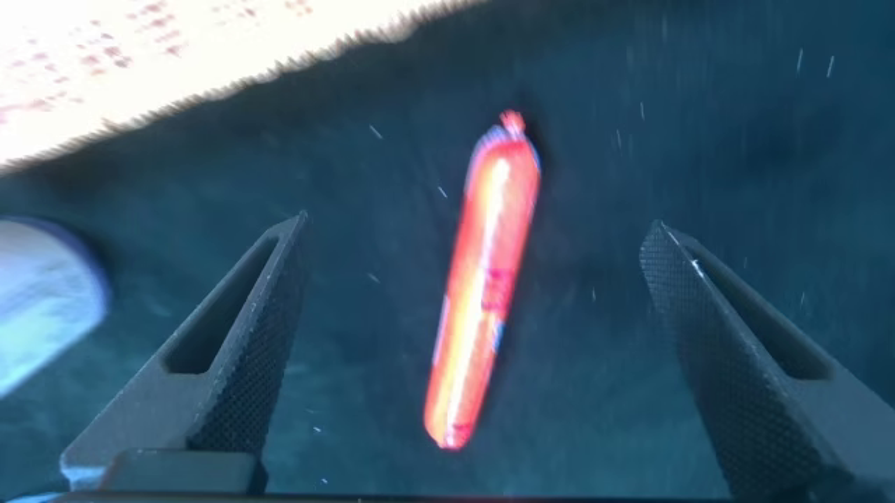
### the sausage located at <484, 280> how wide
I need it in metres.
approximately 0.029 metres

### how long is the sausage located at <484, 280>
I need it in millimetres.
approximately 169 millimetres

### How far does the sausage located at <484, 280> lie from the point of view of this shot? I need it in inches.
approximately 7.7 inches

